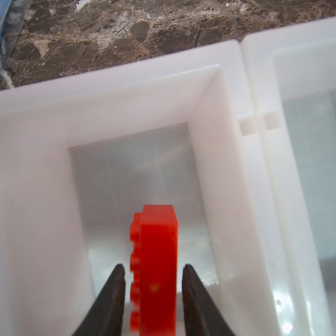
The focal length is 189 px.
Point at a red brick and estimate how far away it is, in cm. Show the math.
Location: (156, 247)
Edge pixels: (130, 270), (177, 270)
Size in the image = 177 − 130 = 47 px
Actual size ≈ 2.2 cm
Depth = focal length × actual size ÷ size in the image = 189 × 2.2 ÷ 47 = 8.8 cm
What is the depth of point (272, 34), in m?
0.078
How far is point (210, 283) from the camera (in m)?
0.149
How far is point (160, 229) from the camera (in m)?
0.088
